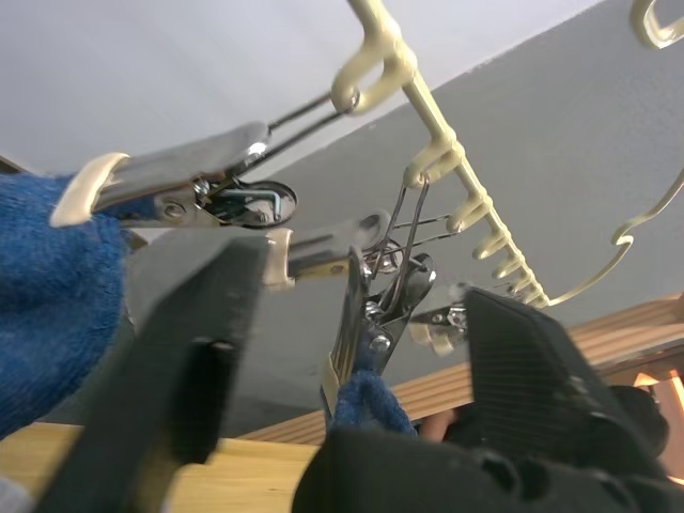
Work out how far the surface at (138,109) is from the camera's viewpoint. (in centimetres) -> Around 81.6 centimetres.
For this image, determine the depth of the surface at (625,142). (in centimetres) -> Close to 72.0 centimetres.
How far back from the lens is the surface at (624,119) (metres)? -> 0.725 metres.
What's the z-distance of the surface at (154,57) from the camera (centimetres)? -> Close to 75.6 centimetres.
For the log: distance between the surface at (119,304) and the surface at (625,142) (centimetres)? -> Roughly 84.4 centimetres in a straight line.
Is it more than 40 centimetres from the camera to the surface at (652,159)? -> yes
